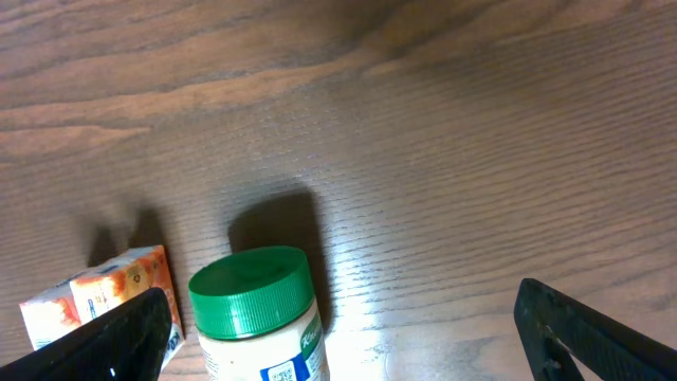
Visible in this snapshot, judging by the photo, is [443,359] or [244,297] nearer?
[244,297]

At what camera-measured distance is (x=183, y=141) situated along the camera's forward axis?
0.215m

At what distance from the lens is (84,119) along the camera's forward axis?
21.7cm

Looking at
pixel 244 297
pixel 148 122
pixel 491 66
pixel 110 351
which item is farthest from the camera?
pixel 148 122

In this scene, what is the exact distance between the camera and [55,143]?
221 mm

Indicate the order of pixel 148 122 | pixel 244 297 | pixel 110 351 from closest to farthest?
pixel 110 351 < pixel 244 297 < pixel 148 122

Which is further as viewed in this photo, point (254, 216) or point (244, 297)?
point (254, 216)

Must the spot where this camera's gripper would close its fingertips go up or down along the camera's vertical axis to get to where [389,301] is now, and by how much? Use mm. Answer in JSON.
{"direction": "down", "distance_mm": 38}

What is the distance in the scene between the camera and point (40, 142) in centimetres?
22.2

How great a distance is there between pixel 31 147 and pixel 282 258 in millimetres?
185

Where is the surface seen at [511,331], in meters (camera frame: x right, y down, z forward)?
(0.115, 0.093, 0.222)

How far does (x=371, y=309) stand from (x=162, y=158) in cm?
16.7

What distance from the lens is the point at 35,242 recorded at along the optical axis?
235mm

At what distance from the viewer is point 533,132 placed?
0.199 m

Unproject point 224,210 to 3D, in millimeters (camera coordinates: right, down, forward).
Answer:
(-71, 14, 221)

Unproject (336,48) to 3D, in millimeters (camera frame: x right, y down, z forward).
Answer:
(1, -81, 198)

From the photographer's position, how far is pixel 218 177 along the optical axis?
21.7 centimetres

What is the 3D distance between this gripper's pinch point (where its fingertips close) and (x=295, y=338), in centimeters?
8.8

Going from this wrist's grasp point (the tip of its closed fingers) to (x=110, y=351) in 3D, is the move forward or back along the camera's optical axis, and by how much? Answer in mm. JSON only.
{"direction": "back", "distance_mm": 23}

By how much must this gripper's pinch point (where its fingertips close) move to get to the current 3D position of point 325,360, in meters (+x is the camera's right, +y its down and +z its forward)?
(-0.006, 0.064, 0.102)

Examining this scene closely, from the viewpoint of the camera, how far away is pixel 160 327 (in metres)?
0.091

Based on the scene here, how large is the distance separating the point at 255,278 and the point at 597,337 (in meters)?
0.142

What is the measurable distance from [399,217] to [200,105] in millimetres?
141

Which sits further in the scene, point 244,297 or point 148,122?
point 148,122

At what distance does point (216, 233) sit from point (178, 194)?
0.035 metres

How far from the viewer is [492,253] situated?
0.214 meters

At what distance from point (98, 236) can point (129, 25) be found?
0.453 ft
